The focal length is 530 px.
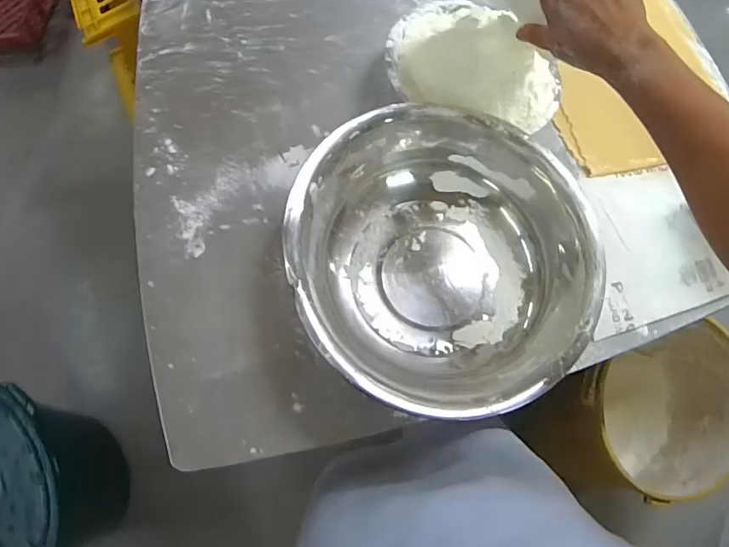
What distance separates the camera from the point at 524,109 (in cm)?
66.2

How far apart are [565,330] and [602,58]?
300mm

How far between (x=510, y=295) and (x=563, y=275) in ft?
0.273

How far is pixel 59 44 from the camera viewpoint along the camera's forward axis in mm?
1871

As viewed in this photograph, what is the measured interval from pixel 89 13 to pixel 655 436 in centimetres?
185.7

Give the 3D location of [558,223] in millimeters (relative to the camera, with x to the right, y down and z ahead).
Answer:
(232, -58, 604)

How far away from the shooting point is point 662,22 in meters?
0.845

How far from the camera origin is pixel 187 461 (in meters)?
0.574

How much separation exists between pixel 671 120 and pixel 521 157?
10.96 inches

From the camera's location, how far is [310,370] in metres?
0.616

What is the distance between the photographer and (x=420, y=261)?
66.4 centimetres

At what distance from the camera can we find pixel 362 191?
644mm

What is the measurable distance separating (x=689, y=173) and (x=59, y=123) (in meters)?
2.128

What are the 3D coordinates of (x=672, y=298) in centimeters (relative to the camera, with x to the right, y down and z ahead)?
(43.3, 4.8, 66.3)

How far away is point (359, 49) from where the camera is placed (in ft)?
2.495

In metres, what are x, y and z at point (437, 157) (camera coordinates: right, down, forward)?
(0.094, -0.151, 0.671)

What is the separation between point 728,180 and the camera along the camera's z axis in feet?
0.983

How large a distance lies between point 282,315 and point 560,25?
17.37 inches
